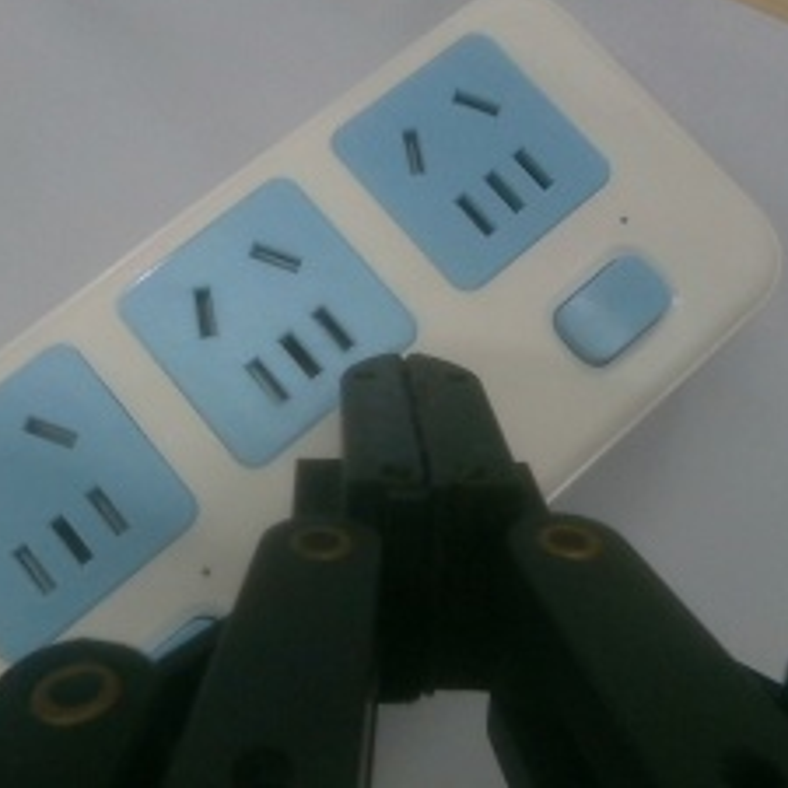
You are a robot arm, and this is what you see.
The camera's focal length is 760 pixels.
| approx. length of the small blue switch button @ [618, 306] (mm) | 18 |
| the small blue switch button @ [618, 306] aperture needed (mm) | 11 |
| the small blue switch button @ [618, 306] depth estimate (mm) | 117 |
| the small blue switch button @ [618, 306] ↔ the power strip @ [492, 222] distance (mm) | 23 |
